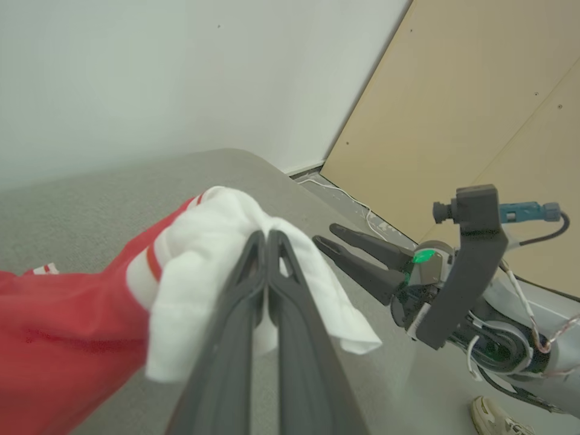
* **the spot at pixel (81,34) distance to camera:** 36.8 centimetres.
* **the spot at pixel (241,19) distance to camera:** 56.8 centimetres.
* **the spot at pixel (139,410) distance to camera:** 21.8 centimetres.
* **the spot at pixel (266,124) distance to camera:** 85.6 centimetres.
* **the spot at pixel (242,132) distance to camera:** 79.4 centimetres.
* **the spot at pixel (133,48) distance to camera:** 43.6 centimetres.
